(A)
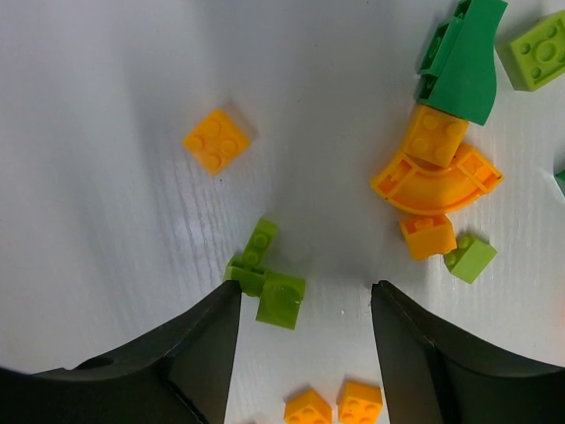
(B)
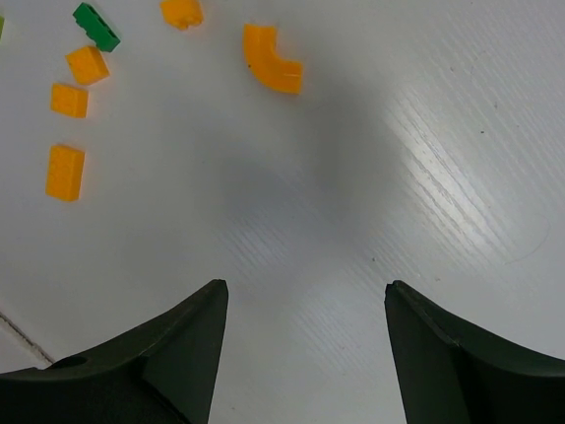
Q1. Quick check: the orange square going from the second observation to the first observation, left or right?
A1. Right.

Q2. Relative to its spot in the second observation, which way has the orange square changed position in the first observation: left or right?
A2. Right.

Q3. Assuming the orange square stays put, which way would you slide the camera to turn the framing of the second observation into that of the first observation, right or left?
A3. Left.

